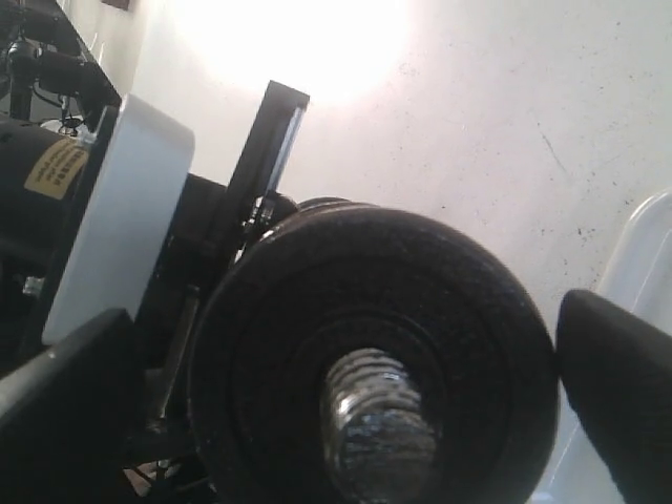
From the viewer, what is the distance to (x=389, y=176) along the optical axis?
1.293 ft

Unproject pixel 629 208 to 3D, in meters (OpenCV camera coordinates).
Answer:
(0.143, -0.010, 0.254)

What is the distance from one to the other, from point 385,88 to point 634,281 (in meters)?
0.236

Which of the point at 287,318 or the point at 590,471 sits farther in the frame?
the point at 590,471

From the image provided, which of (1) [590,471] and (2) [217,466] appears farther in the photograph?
(1) [590,471]

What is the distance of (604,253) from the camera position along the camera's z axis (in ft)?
0.854

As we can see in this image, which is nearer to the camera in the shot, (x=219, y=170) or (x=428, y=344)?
(x=428, y=344)

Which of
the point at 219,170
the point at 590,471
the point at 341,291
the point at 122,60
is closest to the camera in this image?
the point at 341,291

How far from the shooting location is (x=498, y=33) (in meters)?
0.332

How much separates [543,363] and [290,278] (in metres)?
0.052

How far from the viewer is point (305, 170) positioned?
490mm

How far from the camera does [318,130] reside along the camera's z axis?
48.0 cm

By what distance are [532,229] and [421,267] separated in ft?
0.712

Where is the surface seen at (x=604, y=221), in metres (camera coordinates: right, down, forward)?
(0.135, -0.004, 0.263)

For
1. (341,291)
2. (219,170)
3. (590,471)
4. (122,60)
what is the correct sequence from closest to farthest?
1. (341,291)
2. (590,471)
3. (219,170)
4. (122,60)

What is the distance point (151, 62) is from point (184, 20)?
5.85 inches

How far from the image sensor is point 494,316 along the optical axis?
100 mm

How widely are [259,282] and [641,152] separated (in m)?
0.230

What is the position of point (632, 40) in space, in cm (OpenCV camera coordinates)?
(15.0, -9.5, 26.4)

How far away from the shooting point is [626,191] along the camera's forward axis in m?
0.256

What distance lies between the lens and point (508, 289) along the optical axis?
10.0 cm

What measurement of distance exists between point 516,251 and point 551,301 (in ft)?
0.116

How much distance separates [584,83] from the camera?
0.281 m
